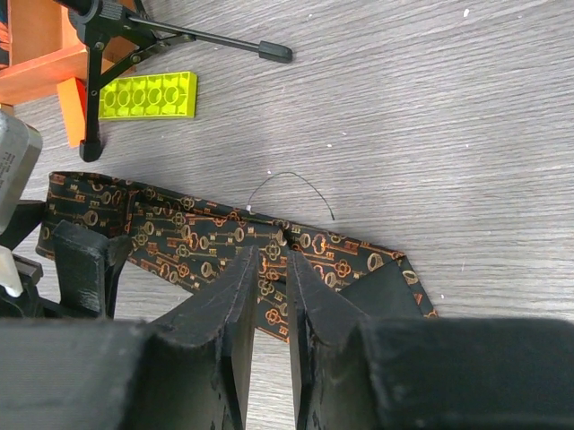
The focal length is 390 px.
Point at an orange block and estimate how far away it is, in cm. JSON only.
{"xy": [70, 90], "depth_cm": 32.4}
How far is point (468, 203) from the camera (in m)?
0.21
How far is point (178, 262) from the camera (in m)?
0.28
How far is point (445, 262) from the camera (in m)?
0.22
